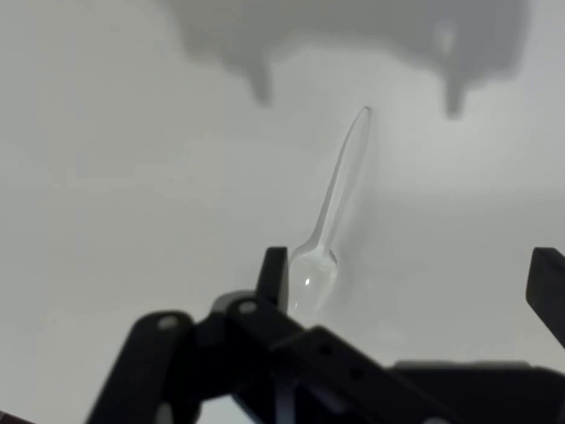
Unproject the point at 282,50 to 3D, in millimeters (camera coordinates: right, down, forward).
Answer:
(1, -82, 228)

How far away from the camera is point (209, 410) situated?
399 mm

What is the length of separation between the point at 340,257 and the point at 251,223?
2.41 inches

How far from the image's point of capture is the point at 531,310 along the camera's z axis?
28.3 cm

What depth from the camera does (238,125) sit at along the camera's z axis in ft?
0.83

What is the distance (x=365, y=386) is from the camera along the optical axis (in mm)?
80

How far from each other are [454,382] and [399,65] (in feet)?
0.57

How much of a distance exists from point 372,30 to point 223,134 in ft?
0.32

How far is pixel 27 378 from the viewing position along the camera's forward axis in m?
0.41

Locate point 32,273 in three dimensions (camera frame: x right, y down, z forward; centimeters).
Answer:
(-17.9, 4.5, 34.1)

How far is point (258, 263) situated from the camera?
0.989ft

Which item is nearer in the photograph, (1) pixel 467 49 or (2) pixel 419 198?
(1) pixel 467 49

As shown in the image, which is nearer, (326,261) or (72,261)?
(326,261)

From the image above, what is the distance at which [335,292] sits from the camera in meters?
0.30

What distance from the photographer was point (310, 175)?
0.855 feet

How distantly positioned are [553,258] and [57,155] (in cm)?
27.1

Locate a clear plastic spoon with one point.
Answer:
(333, 212)

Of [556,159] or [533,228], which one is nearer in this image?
[556,159]
